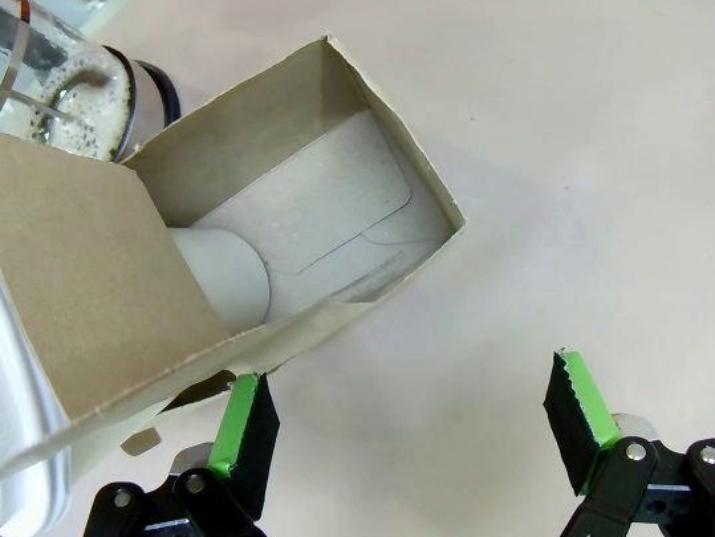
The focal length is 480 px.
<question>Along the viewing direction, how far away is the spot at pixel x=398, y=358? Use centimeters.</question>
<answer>Roughly 24.2 centimeters.</answer>
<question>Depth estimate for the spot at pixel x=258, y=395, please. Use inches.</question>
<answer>Roughly 4.9 inches.</answer>
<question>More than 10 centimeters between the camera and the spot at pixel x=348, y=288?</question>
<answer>Yes.</answer>
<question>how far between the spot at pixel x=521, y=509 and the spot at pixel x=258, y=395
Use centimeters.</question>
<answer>Roughly 18.1 centimeters.</answer>
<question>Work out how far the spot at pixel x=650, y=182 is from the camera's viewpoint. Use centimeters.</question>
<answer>Roughly 21.7 centimeters.</answer>
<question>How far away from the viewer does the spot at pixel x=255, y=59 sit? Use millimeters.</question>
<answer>Roughly 263 millimeters.</answer>
